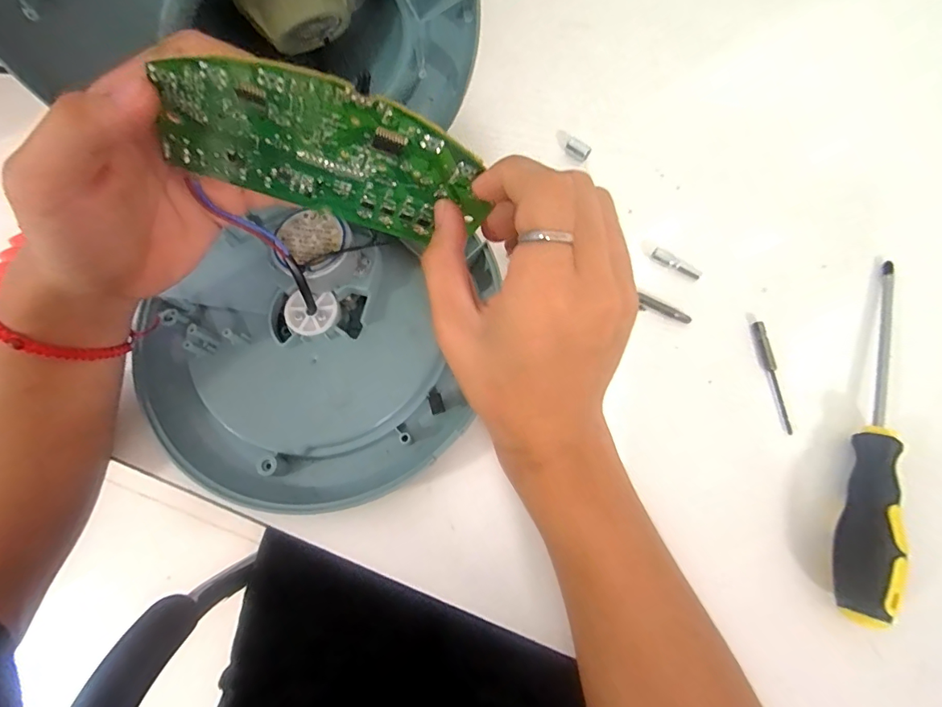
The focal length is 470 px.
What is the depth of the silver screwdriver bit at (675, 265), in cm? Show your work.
Edge pixels: (651, 250), (700, 277)
Actual span across the view ≈ 3.8 cm
Span in the image = √((700 − 651)² + (277 − 250)²) = 56 px
Distance = focal length × actual span / span in the image = 470 × 3.8 / 56 = 31.9 cm
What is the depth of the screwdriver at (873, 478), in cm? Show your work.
Edge pixels: (882, 263), (882, 627)
Actual span across the view ≈ 21.4 cm
Span in the image = 627 − 263 = 364 px
Distance = focal length × actual span / span in the image = 470 × 21.4 / 364 = 27.6 cm
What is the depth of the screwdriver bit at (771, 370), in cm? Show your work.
Edge pixels: (754, 319), (789, 435)
Actual span across the view ≈ 7.8 cm
Span in the image = √((789 − 754)² + (435 − 319)²) = 121 px
Distance = focal length × actual span / span in the image = 470 × 7.8 / 121 = 30.3 cm
